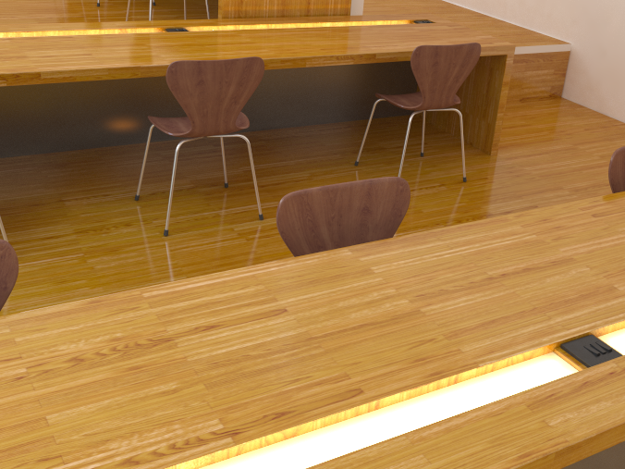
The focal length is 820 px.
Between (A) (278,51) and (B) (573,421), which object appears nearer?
(B) (573,421)

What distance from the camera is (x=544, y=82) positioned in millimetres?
5390

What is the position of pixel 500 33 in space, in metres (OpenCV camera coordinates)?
(1.28, -1.37, 5.47)

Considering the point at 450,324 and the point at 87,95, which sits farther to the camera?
the point at 87,95

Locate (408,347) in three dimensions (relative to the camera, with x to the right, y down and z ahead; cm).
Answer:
(18, 22, 158)

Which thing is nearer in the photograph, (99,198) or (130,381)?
(130,381)

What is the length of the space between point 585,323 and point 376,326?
0.45 metres

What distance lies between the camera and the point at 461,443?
1.34m

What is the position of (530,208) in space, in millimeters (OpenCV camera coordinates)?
(1011, -119, 3747)

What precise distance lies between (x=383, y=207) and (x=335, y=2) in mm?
2557

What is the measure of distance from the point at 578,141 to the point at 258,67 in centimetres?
235

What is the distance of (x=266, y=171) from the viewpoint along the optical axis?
3930 millimetres

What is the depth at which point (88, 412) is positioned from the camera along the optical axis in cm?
136

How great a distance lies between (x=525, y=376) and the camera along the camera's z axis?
155 cm

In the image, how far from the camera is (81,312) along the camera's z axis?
162 centimetres

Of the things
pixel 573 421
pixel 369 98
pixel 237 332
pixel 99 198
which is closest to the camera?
pixel 573 421

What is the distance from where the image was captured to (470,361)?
1.55 metres

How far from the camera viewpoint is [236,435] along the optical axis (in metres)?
1.33

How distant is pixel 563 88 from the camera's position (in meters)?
5.51

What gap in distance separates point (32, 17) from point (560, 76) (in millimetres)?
3364

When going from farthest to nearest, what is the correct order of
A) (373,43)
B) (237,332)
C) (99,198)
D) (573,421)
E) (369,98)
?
(369,98), (373,43), (99,198), (237,332), (573,421)

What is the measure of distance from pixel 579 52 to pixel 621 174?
10.3 ft

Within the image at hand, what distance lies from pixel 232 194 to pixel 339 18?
4.23ft
